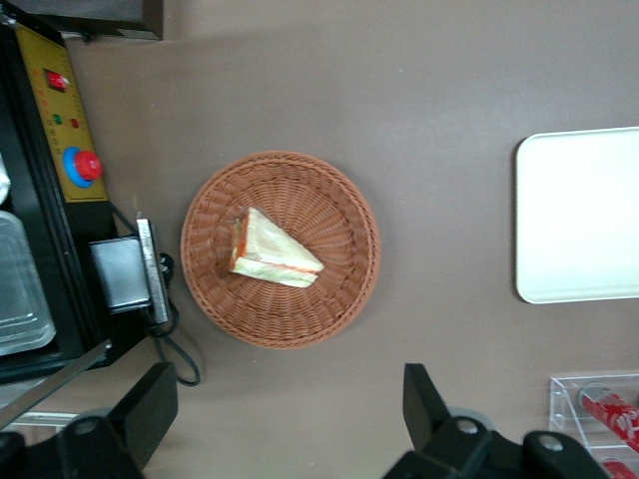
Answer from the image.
Quick one: depth of the basket at (334, 205)? -> 0.590 m
Which is more close to camera, the sandwich at (272, 254) or the tray at (579, 215)? -> the sandwich
Depth of the spot at pixel (282, 253) from the viewer? -> 0.527 m
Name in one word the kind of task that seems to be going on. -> Serving
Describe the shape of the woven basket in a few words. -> Round and shallow
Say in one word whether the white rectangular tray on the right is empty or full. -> Empty
